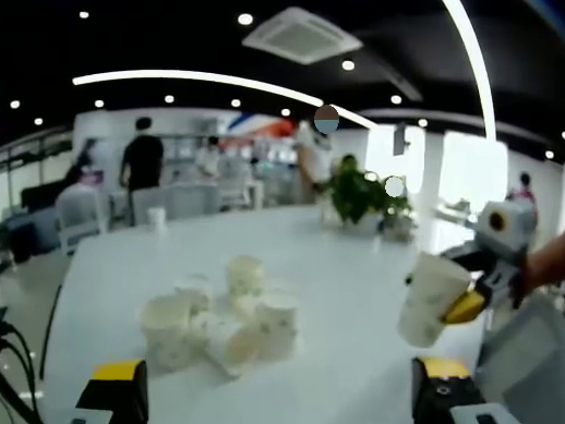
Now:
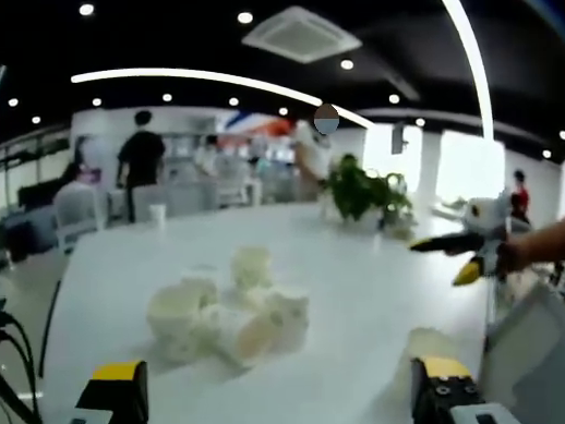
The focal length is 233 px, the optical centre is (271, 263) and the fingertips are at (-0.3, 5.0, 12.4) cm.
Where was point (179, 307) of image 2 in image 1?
[167, 318]
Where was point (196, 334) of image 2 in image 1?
[187, 341]
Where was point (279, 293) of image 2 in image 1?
[266, 304]
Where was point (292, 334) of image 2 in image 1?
[280, 343]
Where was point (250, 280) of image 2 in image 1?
[241, 289]
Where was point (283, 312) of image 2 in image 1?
[270, 322]
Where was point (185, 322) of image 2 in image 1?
[174, 331]
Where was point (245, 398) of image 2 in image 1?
[235, 405]
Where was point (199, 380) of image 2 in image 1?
[190, 386]
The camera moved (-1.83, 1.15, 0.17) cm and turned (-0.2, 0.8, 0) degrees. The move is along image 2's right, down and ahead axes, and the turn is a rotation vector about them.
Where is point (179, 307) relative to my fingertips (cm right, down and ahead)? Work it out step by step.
Match in image 1: (167, 318)
Lens distortion: too large to triangulate
Depth by eye: about 24.9 cm
Right of the camera: about -10.6 cm
Down from the camera: about 5.1 cm
Offset = (right, down, depth) - fingertips = (-10.6, 5.1, 24.9) - (-0.3, 5.0, 12.4) = (-10.3, 0.1, 12.5) cm
Would closing now pinch that exact spot? no
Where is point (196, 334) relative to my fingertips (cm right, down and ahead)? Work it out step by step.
Match in image 1: (187, 341)
Lens distortion: too large to triangulate
Depth by eye: about 26.0 cm
Right of the camera: about -9.0 cm
Down from the camera: about 8.4 cm
Offset = (right, down, depth) - fingertips = (-9.0, 8.4, 26.0) - (-0.3, 5.0, 12.4) = (-8.7, 3.4, 13.6) cm
Would closing now pinch that exact spot? no
